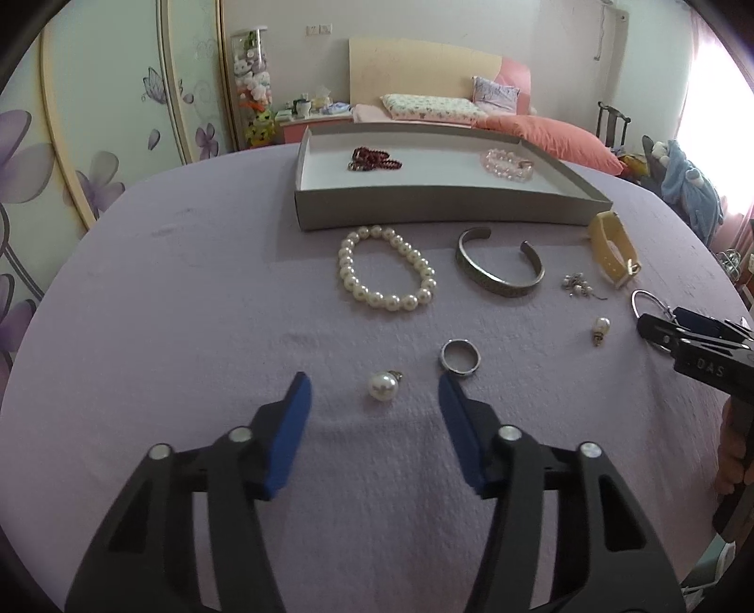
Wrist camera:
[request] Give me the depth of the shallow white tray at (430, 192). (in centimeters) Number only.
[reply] 19.9
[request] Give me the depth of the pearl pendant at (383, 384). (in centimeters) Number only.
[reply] 12.5
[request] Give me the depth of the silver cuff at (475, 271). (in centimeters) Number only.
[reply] 18.0
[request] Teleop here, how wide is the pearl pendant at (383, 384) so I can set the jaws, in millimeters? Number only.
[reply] 13
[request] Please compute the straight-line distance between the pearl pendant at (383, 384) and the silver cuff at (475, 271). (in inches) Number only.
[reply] 3.9
